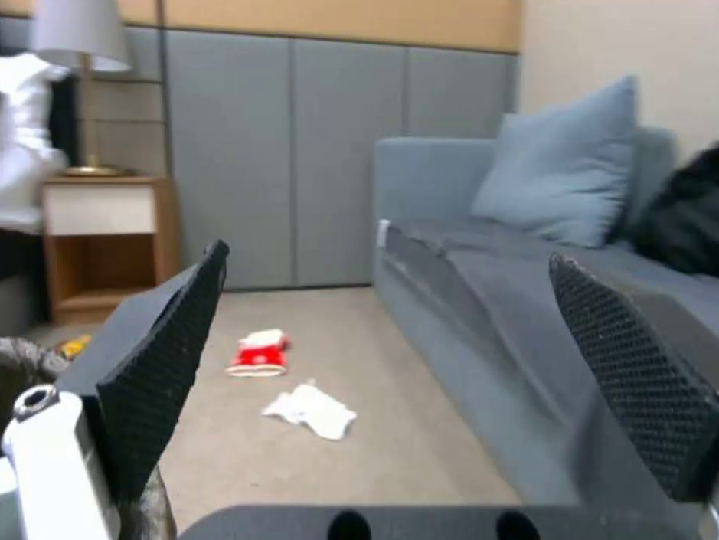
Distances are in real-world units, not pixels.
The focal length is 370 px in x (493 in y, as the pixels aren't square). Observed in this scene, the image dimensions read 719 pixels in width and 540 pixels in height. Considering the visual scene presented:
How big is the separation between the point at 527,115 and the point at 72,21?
5.477 ft

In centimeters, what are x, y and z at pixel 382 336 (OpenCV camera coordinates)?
(8.4, 18.3, 136.3)

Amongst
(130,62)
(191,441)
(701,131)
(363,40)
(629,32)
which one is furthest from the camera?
(363,40)

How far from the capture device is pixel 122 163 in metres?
1.609

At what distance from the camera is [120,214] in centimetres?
137.9

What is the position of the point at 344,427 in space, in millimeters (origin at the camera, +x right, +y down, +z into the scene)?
(-36, 277, 873)

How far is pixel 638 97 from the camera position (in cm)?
120.8

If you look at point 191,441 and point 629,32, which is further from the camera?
point 629,32

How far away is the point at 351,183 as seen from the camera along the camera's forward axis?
6.044ft

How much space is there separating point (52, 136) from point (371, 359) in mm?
1472

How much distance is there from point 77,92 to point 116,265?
0.557 meters

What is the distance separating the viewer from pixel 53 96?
1.498 m

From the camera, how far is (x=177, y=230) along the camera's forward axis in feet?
5.480

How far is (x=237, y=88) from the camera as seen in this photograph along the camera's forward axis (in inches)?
65.79

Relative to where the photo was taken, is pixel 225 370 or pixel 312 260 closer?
pixel 225 370

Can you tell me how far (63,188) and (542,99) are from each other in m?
1.970

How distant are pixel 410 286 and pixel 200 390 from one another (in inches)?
26.53

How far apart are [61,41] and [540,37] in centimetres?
193.0

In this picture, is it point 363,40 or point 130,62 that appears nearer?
point 130,62

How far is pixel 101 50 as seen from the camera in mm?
1368

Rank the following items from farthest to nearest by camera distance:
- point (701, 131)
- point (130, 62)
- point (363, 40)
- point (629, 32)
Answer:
point (363, 40), point (130, 62), point (629, 32), point (701, 131)

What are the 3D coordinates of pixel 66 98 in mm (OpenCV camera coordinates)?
(-1205, -531, 1519)

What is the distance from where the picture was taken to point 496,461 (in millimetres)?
761
